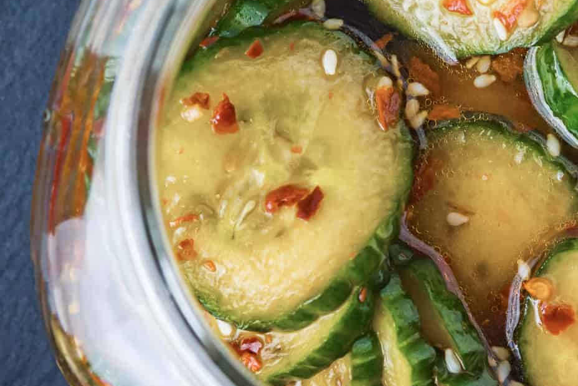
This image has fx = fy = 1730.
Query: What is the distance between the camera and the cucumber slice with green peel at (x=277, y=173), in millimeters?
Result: 219 mm
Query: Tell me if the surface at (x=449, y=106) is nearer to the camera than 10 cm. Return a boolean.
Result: False
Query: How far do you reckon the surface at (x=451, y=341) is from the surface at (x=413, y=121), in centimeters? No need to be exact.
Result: 3 cm
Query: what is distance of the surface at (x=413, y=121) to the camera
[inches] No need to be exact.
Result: 9 in
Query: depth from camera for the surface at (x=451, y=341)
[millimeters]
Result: 220 mm
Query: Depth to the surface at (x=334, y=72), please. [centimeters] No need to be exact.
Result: 22 cm
